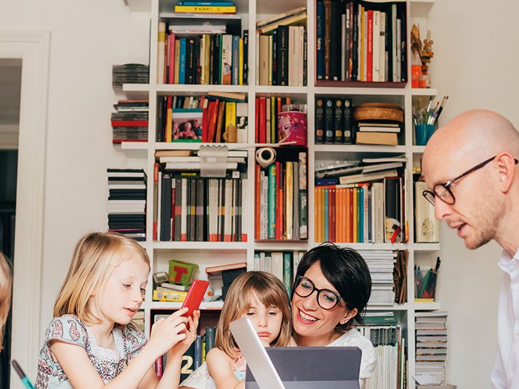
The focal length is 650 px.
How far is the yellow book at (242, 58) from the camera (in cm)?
332.6
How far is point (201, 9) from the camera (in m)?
3.309
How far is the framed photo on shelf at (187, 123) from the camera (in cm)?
329.7
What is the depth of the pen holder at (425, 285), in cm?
332.4
